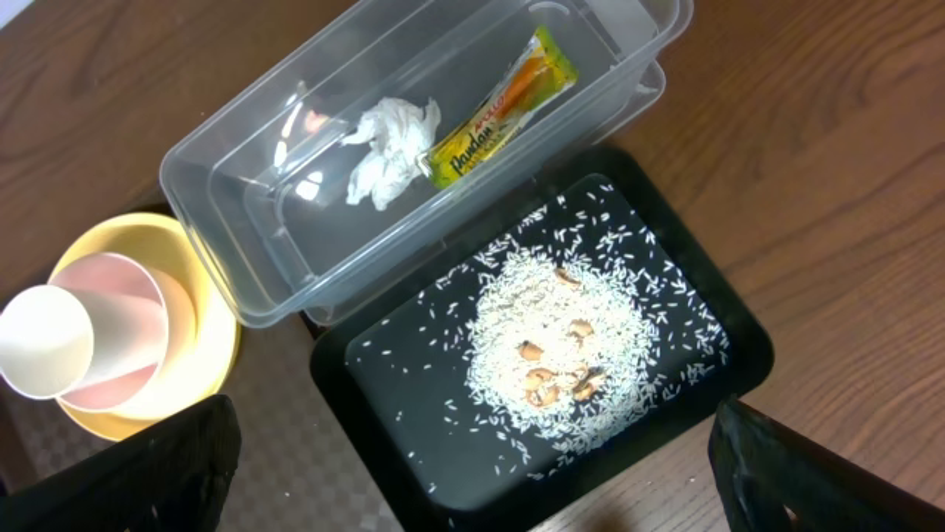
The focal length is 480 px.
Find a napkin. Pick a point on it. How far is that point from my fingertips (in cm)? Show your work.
Where the fingertips would meet: pixel (467, 440), depth ≈ 9.5 cm
Napkin: pixel (389, 145), depth ≈ 35.0 cm
Ahead = object depth − fingertip depth = 35.0 − 9.5 = 25.5 cm
Right of the fingertips ≈ -5.8 cm
Down from the fingertips ≈ -12.1 cm
Straight-line distance = √(ahead² + right² + down²) = √(25.5² + (-5.8)² + (-12.1)²) = 28.8 cm
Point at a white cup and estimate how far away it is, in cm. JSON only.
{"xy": [42, 343], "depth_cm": 33.7}
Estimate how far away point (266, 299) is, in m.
0.306
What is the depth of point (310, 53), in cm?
29.4
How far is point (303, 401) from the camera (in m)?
0.379
